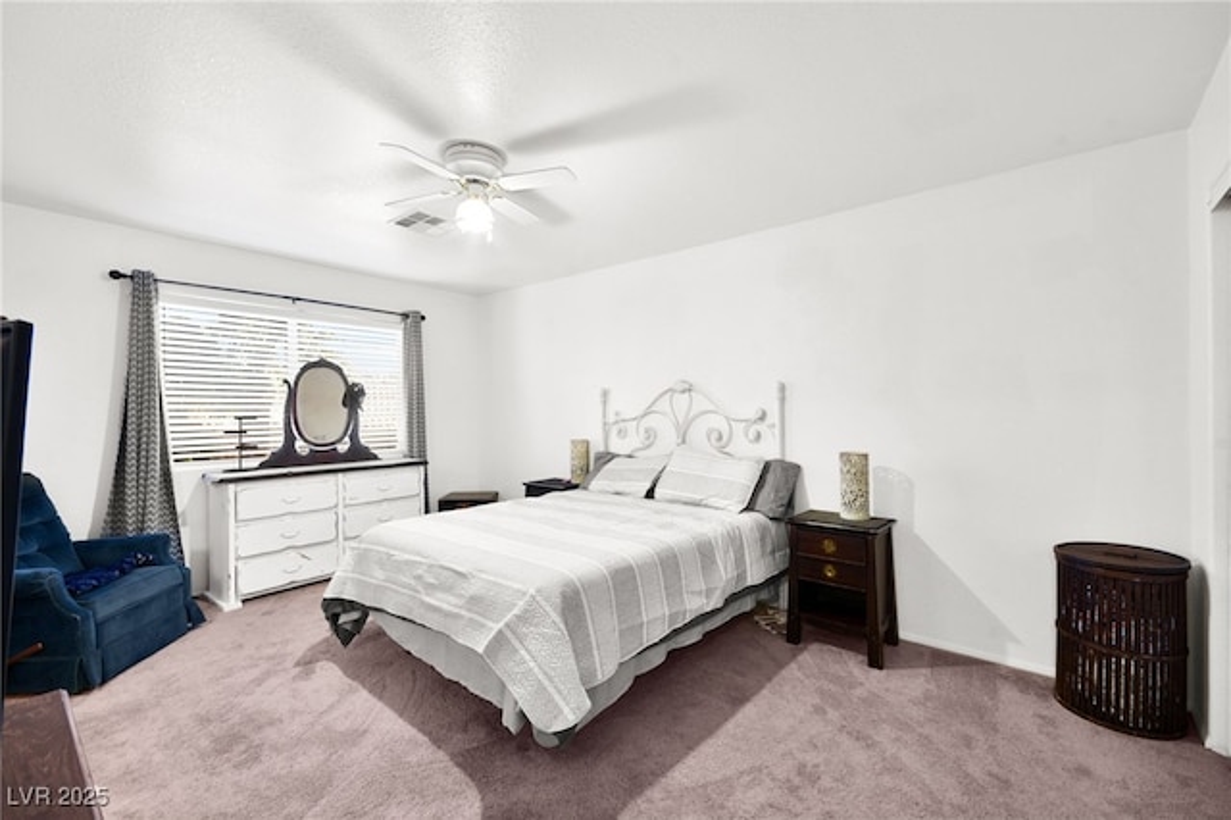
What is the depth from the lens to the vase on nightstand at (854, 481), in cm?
314.6
